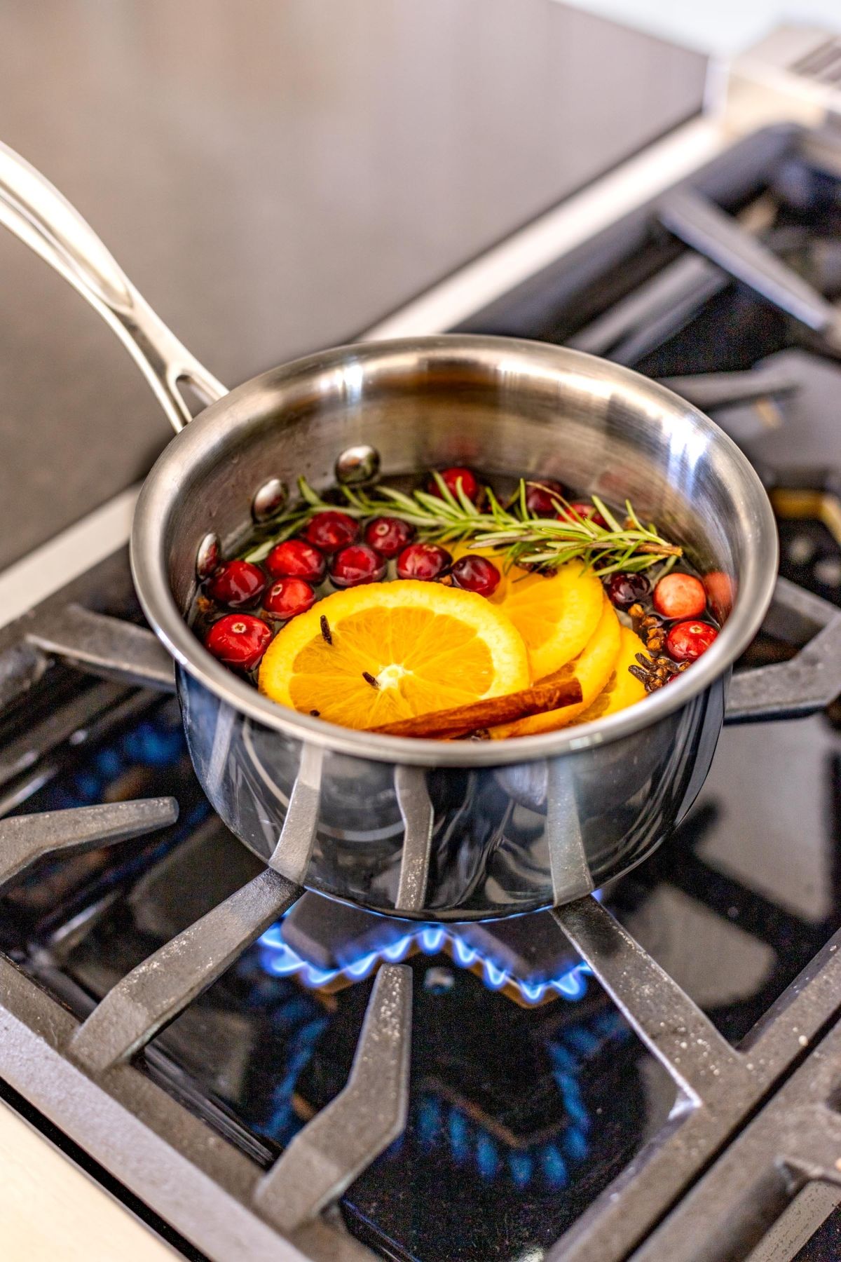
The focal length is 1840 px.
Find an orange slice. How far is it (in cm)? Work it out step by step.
Position in the image: (394, 653)
Opposite edges: (260, 668), (522, 643)
Size in the image = √((522 − 260)² + (668 − 643)²) = 263 px
Actual size ≈ 7.6 cm
Depth = focal length × actual size ÷ size in the image = 1840 × 7.6 ÷ 263 = 53.2 cm
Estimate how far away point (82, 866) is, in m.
0.575
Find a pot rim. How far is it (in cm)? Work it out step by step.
Position in the image: (429, 749)
Opposite edges: (132, 557), (771, 592)
Size in the image = √((771 − 132)² + (592 − 557)²) = 640 px
Actual size ≈ 16.8 cm
Depth = focal length × actual size ÷ size in the image = 1840 × 16.8 ÷ 640 = 48.3 cm
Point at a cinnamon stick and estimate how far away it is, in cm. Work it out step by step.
Position in the image: (487, 712)
Opposite edges: (371, 730), (580, 689)
Size in the image = √((580 − 371)² + (730 − 689)²) = 213 px
Actual size ≈ 5.9 cm
Depth = focal length × actual size ÷ size in the image = 1840 × 5.9 ÷ 213 = 51.0 cm
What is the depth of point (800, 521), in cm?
67.5
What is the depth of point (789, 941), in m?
0.556
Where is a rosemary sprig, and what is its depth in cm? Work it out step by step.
Position in the image: (495, 526)
Opposite edges: (288, 511), (681, 549)
Size in the image = √((681 − 288)² + (549 − 511)²) = 395 px
Actual size ≈ 12.5 cm
Depth = focal length × actual size ÷ size in the image = 1840 × 12.5 ÷ 395 = 58.2 cm
